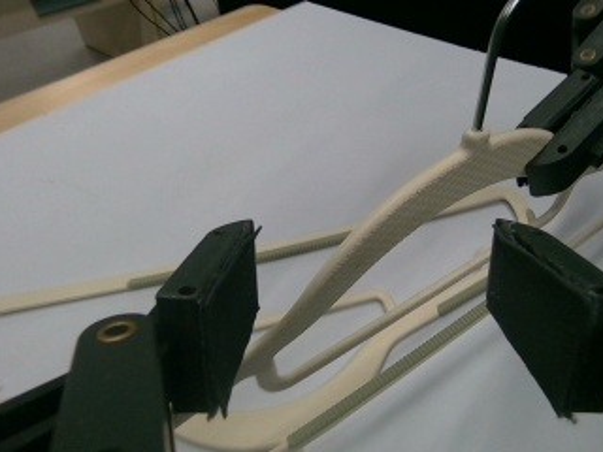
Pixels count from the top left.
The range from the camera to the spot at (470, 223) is 0.291 m.
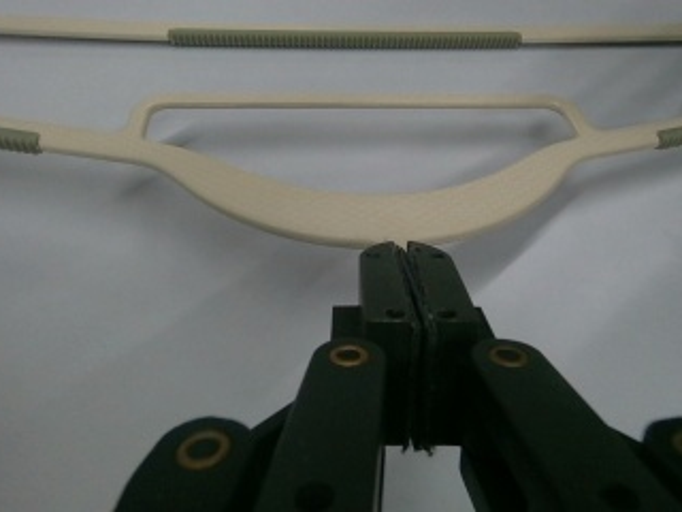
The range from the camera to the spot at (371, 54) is 0.195 m.
